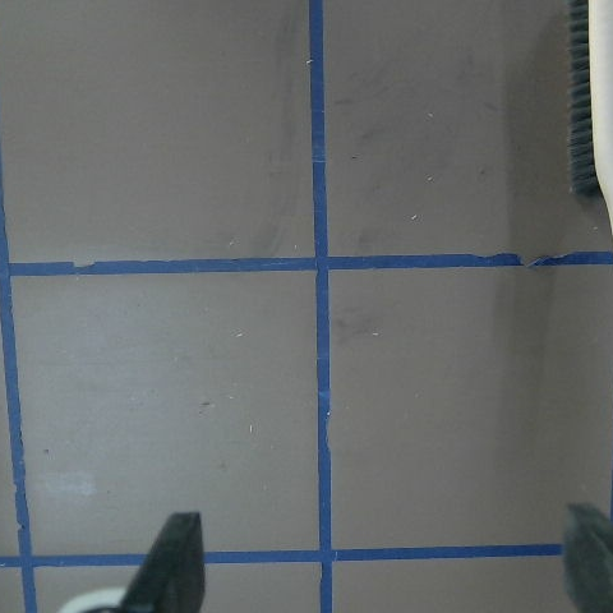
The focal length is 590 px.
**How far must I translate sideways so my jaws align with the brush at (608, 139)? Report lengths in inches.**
6.5 inches right

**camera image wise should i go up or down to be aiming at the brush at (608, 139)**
up

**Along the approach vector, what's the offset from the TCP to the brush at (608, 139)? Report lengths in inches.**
approx. 9.6 inches

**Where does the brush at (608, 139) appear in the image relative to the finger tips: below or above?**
above

